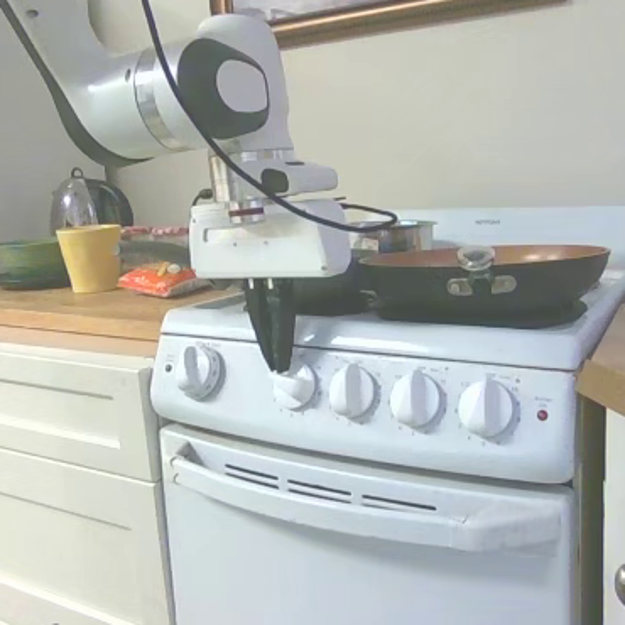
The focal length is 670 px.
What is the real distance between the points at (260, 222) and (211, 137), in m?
0.12
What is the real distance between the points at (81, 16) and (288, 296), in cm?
31.6
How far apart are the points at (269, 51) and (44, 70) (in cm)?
19.8
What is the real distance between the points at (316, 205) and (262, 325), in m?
0.15
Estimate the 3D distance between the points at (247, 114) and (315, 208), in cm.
10.3
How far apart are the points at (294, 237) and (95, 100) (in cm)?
21.0
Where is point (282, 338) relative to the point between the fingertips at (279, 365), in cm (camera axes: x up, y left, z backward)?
3.0, -0.5, 1.5
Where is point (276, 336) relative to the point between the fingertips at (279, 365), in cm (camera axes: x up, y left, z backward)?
3.2, 0.1, 1.9
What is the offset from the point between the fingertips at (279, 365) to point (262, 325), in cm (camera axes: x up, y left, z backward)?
4.3, 1.6, 1.0
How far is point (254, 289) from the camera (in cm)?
68.9
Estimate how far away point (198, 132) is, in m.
0.56
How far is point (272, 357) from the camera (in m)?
0.69
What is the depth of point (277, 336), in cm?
67.9
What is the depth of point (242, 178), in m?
0.63
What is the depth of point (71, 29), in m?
0.57
